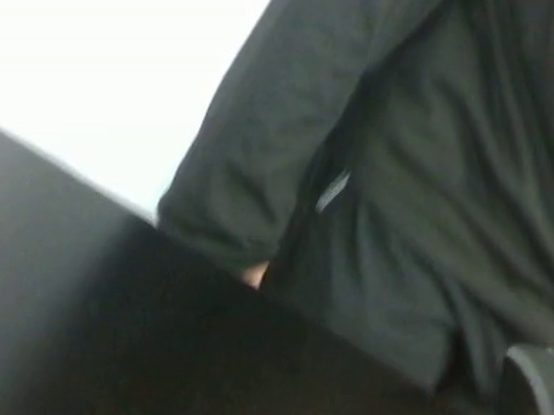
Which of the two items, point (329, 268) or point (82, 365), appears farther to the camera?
point (329, 268)

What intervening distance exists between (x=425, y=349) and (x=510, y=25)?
8.99 inches

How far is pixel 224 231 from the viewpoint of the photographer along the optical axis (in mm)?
566

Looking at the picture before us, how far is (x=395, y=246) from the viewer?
625 mm

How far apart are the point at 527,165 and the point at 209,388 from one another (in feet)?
0.864

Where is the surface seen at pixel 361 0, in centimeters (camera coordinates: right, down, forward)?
(5.0, -12.4, 52.6)

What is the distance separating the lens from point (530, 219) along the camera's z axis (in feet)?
1.880

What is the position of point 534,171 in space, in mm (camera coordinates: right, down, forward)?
(167, -24, 574)

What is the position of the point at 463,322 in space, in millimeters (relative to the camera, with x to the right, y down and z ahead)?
(132, 82, 620)

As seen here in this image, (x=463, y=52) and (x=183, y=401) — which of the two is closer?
(x=183, y=401)

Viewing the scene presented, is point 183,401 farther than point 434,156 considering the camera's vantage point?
No

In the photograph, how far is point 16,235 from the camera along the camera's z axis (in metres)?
0.481

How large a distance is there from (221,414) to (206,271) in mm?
139

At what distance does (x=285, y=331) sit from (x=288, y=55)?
17.2 cm

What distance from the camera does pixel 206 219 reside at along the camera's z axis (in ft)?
1.849

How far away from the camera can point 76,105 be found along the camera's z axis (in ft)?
2.197

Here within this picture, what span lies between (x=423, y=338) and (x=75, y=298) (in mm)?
270

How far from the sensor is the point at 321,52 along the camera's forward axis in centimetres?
53.2

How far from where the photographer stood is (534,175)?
574mm

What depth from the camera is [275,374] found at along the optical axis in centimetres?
49.3

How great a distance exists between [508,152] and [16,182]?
319 millimetres
